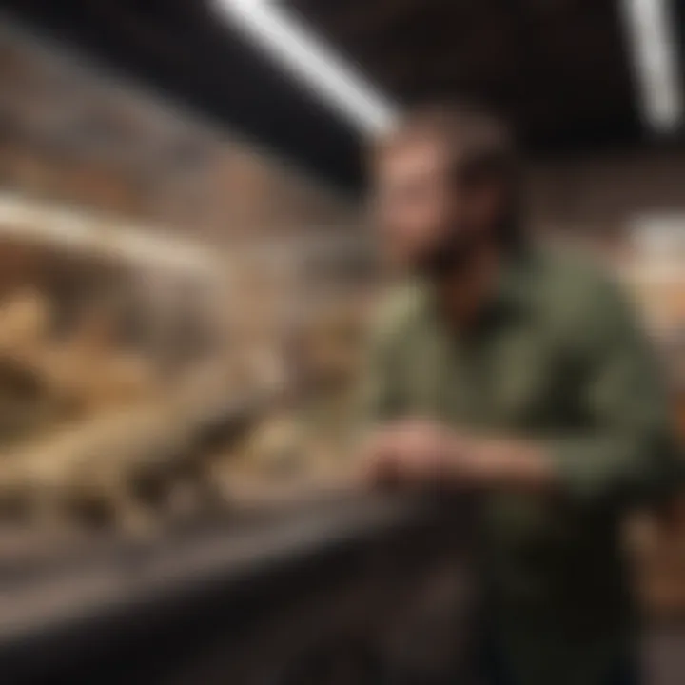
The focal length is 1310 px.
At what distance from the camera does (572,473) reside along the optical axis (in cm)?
122

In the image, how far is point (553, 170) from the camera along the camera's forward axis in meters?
3.67

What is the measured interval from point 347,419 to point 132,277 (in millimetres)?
460

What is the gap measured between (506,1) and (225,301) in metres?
0.89

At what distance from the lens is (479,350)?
136 cm

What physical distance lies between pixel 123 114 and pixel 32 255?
434 mm

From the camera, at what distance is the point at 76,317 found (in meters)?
1.49

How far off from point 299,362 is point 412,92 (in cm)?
101

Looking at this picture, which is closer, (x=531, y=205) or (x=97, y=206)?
(x=97, y=206)

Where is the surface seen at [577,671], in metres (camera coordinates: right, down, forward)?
(0.23, 0.33, 1.30)

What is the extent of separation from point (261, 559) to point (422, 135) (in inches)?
26.5

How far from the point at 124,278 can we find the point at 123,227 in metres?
0.08

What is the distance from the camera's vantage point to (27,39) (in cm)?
154

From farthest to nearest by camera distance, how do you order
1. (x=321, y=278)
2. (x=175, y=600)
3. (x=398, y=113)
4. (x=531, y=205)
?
(x=531, y=205)
(x=398, y=113)
(x=321, y=278)
(x=175, y=600)

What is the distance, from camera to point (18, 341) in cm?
123

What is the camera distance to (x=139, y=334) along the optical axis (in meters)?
1.66

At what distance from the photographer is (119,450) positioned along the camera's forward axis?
99cm

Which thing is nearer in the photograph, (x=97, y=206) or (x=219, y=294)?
(x=97, y=206)

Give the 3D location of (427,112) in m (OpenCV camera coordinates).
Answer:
(0.09, -0.25, 1.42)

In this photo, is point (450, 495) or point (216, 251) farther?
point (216, 251)

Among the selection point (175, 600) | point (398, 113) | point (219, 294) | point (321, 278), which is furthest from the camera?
point (398, 113)

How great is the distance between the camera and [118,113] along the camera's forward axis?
1.77 metres

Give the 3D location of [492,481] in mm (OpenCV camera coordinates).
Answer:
(136, 127, 1193)
